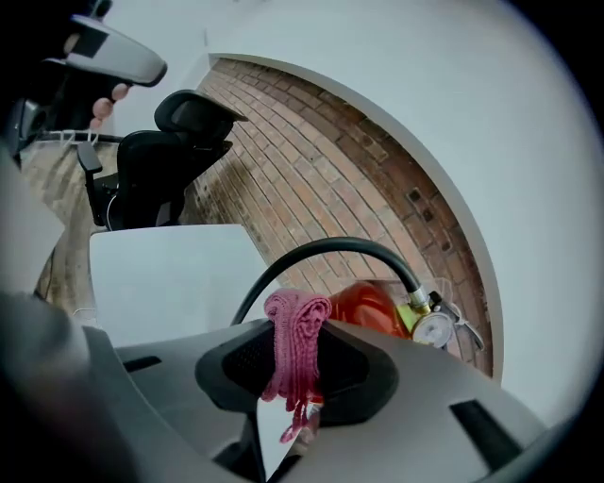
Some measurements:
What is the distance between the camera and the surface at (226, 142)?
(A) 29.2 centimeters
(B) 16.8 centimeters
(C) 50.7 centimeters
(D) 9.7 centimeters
(C)
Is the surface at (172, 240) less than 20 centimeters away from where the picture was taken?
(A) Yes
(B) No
(B)
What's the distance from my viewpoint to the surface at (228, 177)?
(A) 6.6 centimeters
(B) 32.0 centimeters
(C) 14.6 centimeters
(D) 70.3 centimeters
(D)
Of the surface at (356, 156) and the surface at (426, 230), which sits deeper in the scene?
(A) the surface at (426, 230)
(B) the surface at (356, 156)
(B)
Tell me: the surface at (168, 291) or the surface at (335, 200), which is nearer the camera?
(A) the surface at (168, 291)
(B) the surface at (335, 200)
(A)
